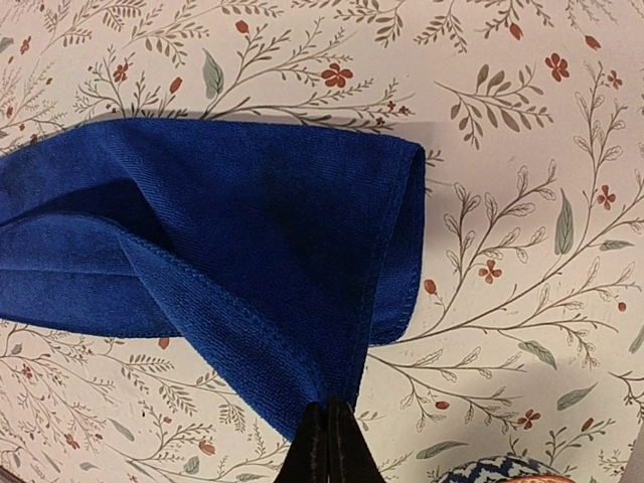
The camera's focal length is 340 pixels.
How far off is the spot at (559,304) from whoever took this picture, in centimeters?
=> 15.9 cm.
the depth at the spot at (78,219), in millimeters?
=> 176 mm.
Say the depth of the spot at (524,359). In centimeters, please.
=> 16.4 cm.
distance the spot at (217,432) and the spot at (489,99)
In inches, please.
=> 9.9 in.
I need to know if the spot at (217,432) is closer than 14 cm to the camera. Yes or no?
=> No.
